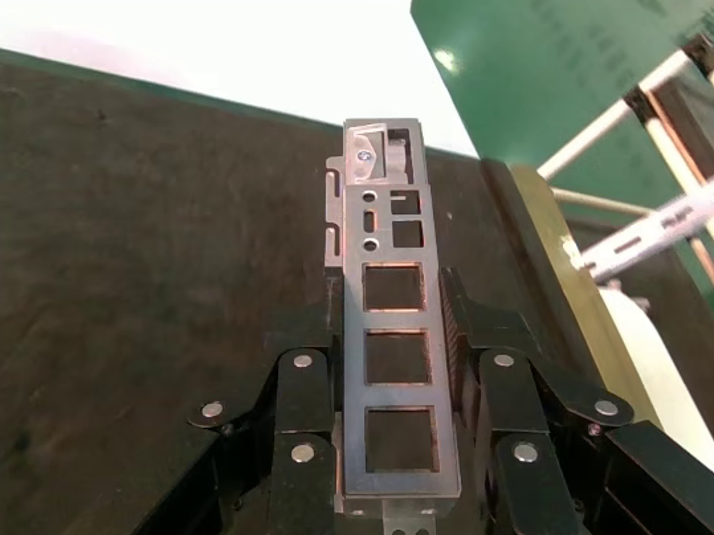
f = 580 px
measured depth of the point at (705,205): 18.5 in.
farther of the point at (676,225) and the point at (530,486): The point at (676,225).
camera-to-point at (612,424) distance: 3.9 in.
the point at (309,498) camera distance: 3.3 in.
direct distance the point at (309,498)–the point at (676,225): 19.4 in.
